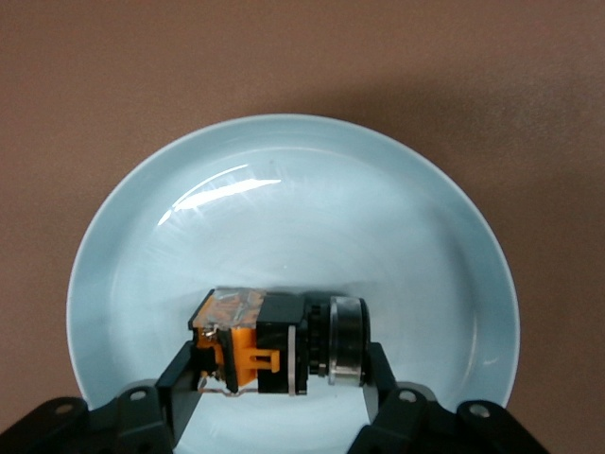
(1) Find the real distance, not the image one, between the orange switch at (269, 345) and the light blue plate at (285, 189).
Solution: 6 cm.
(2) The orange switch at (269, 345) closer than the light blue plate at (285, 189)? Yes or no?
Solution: Yes.
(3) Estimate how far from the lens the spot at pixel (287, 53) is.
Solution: 15 cm.
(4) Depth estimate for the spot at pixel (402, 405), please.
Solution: 11 cm.
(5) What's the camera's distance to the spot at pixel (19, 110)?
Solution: 16 cm.
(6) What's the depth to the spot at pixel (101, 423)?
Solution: 11 cm.
